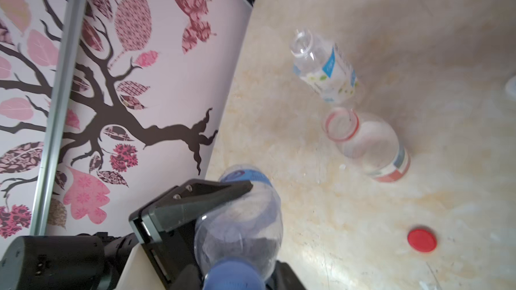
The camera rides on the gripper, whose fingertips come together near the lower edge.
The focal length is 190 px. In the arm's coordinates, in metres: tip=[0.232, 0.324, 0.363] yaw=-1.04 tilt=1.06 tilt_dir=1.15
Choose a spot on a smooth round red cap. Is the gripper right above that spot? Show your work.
Smooth round red cap: pixel (421, 240)
Where the gripper would land: (237, 274)
Gap right in the image: about 0.050 m
Gap up in the image: about 0.011 m
Image right, in the arm's axes = (cos(yaw), sin(yaw)) = (cos(-1.04), sin(-1.04)) = (0.506, -0.862)
Image up, in the arm's axes = (-sin(yaw), cos(yaw)) = (0.862, 0.506)
Move = gap right * image right + gap up * image up = 0.050 * (0.506, -0.862) + 0.011 * (0.862, 0.506) = (0.035, -0.038) m
New position = tip + move = (0.232, 0.324) + (0.035, -0.038) = (0.267, 0.286) m
Distance to move = sqrt(0.035^2 + (-0.038)^2) = 0.052 m
Lined up (within 0.02 m)? 0.052 >= 0.02, so no
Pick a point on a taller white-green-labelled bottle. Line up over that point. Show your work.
Taller white-green-labelled bottle: pixel (325, 73)
Where the gripper would land: (237, 274)
Gap right in the image: about 0.005 m
Gap up in the image: about 0.221 m
Image right, in the arm's axes = (cos(yaw), sin(yaw)) = (cos(-1.04), sin(-1.04)) = (0.506, -0.862)
Image up, in the arm's axes = (-sin(yaw), cos(yaw)) = (0.862, 0.506)
Move = gap right * image right + gap up * image up = 0.005 * (0.506, -0.862) + 0.221 * (0.862, 0.506) = (0.193, 0.108) m
New position = tip + move = (0.232, 0.324) + (0.193, 0.108) = (0.425, 0.432) m
Distance to move = sqrt(0.193^2 + 0.108^2) = 0.221 m
Lined up before moving (within 0.02 m)? 0.221 >= 0.02, so no
